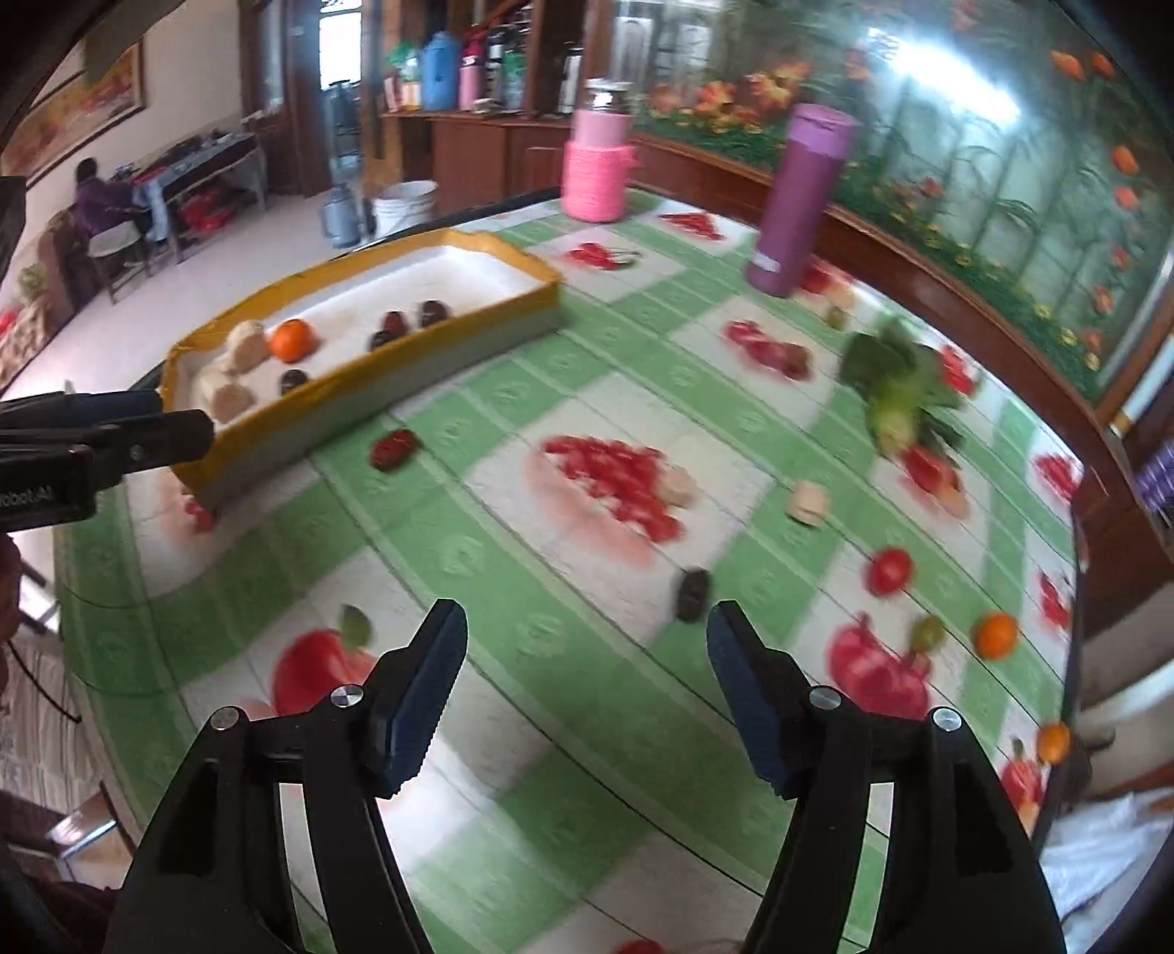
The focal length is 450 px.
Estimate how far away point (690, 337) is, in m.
0.349
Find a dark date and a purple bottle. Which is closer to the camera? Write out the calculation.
Dark date: pixel (694, 593), depth: about 20.5 cm
Purple bottle: pixel (800, 199), depth: about 33.3 cm
Depths: 20.5 < 33.3
Closer: dark date
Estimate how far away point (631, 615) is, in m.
0.211
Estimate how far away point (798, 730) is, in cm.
6.6
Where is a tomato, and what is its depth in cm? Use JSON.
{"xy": [890, 571], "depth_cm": 21.4}
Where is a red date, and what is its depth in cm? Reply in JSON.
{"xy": [393, 450], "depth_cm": 23.7}
